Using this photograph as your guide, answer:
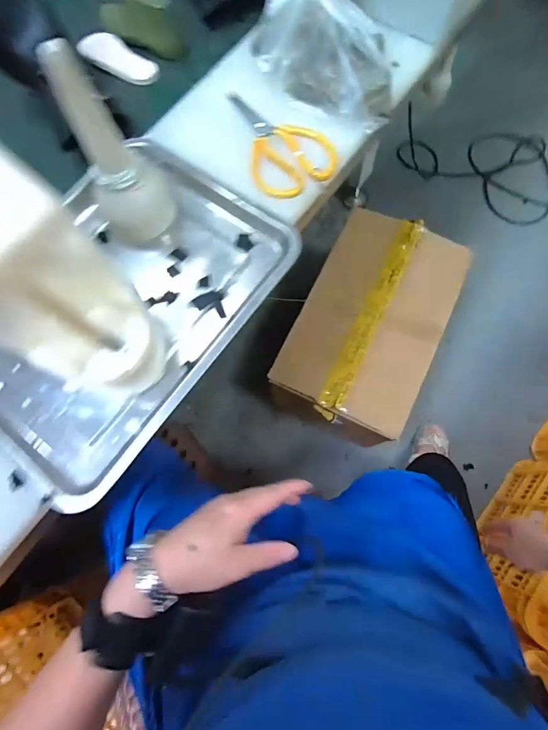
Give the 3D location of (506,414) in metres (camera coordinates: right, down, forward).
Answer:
(0.841, 0.181, 1.385)

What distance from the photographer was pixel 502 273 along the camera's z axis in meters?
1.415

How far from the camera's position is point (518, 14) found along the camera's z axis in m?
1.253

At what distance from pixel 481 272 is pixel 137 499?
1443 millimetres

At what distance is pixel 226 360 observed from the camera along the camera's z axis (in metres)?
1.156

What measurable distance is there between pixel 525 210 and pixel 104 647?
1663 millimetres

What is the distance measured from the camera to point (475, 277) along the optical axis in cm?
145.3

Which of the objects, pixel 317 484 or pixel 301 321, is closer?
pixel 301 321

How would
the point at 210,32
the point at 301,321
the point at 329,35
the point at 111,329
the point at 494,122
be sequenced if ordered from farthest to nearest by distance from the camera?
the point at 494,122
the point at 301,321
the point at 210,32
the point at 329,35
the point at 111,329

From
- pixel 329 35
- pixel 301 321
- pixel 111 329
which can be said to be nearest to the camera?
pixel 111 329

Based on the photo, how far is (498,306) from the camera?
4.658 feet

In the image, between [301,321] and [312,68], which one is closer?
[312,68]

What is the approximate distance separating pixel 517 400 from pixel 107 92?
1.471 metres

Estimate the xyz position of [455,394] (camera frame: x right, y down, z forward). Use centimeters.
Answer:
(72.0, 11.8, 151.3)

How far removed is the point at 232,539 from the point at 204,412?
0.854m

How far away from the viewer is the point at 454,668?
0.957 feet

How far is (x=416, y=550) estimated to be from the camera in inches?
18.64

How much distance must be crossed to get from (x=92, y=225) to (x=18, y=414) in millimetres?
237

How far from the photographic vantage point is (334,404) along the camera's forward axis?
842mm

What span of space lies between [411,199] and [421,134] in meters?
0.310

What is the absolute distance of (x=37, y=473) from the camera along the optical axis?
0.392m

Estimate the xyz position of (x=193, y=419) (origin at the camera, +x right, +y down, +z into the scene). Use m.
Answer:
(-0.239, 0.163, 1.131)

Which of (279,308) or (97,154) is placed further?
(279,308)
